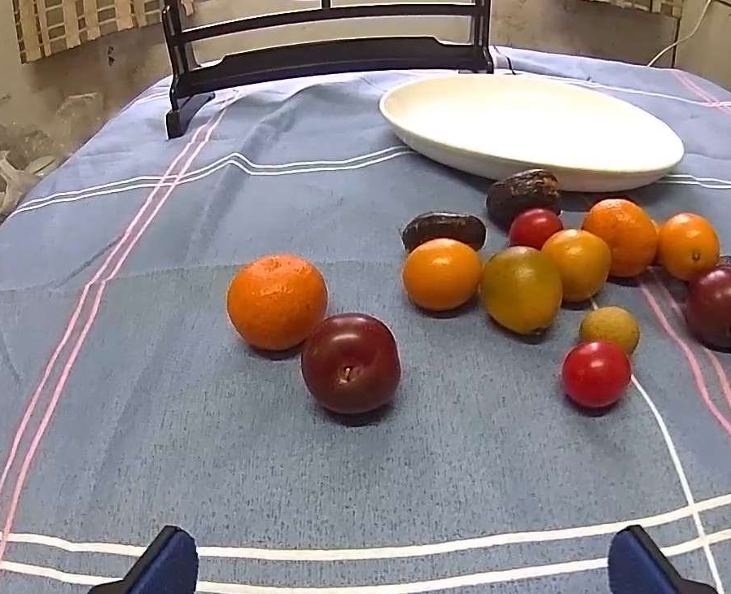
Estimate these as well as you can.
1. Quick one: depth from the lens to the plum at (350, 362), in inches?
Approximately 7.0 inches.
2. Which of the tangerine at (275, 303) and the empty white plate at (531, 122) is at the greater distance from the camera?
My answer is the empty white plate.
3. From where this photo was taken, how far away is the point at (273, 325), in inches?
8.3 inches.
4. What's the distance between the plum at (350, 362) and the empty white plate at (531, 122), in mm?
Best guess: 360 millimeters.
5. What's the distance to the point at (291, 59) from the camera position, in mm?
Around 530 millimeters.
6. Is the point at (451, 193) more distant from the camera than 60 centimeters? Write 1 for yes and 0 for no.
0
